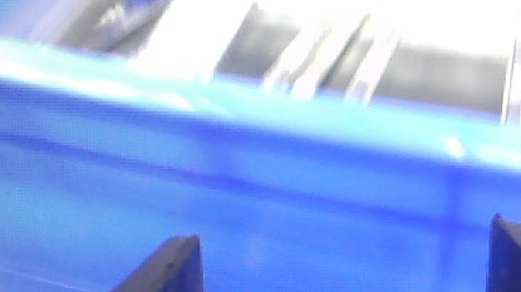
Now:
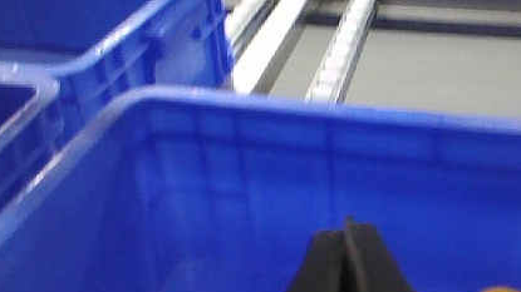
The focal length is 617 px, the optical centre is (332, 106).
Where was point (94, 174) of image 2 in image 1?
out of view
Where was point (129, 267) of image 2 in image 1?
out of view
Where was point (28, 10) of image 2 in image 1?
out of view
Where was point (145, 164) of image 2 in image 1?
out of view
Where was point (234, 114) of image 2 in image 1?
out of view
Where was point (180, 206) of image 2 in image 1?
out of view
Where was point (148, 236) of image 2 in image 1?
out of view
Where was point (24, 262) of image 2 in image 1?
out of view
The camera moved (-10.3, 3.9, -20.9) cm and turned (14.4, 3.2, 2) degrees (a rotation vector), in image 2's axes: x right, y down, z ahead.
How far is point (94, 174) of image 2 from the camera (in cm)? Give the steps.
Same point in image 1: out of view, so can't triangulate
Estimated depth ~ 37.9 cm
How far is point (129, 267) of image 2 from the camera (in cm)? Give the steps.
Same point in image 1: out of view, so can't triangulate
Estimated depth ~ 42.9 cm
